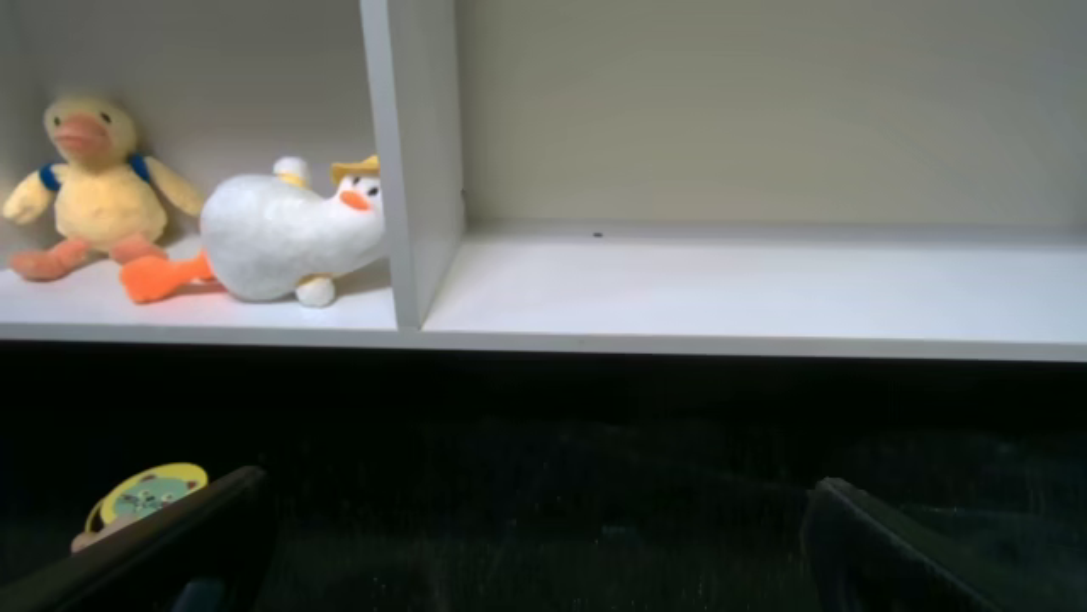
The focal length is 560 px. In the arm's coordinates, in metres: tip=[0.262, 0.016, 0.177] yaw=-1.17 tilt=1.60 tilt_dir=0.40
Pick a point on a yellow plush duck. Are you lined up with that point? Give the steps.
Yellow plush duck: pixel (85, 179)
Spot straight below the gripper: below the picture
Gap right in the picture ≈ -0.319 m
Gap up in the picture ≈ 0.298 m
Picture right, in the arm's axes = (cos(yaw), sin(yaw)) = (cos(-1.17), sin(-1.17)) = (0.390, -0.921)
Picture up, in the arm's axes = (-sin(yaw), cos(yaw)) = (0.921, 0.390)
Move = gap right * picture right + gap up * picture up = -0.319 * (0.390, -0.921) + 0.298 * (0.921, 0.390) = (0.150, 0.410) m
New position = tip + move = (0.262, 0.016) + (0.150, 0.410) = (0.412, 0.426) m
Length of the move = sqrt(0.150^2 + 0.410^2) = 0.437 m
Lined up (within 0.02 m)? 0.437 >= 0.02, so no
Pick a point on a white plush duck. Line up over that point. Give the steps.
White plush duck: pixel (279, 238)
Spot straight below the gripper: below the picture
Gap right in the picture ≈ -0.153 m
Gap up in the picture ≈ 0.221 m
Picture right, in the arm's axes = (cos(yaw), sin(yaw)) = (cos(-1.17), sin(-1.17)) = (0.390, -0.921)
Picture up, in the arm's axes = (-sin(yaw), cos(yaw)) = (0.921, 0.390)
Move = gap right * picture right + gap up * picture up = -0.153 * (0.390, -0.921) + 0.221 * (0.921, 0.390) = (0.144, 0.227) m
New position = tip + move = (0.262, 0.016) + (0.144, 0.227) = (0.406, 0.243) m
Length of the move = sqrt(0.144^2 + 0.227^2) = 0.269 m
Lined up before moving (within 0.02 m)? 0.269 >= 0.02, so no
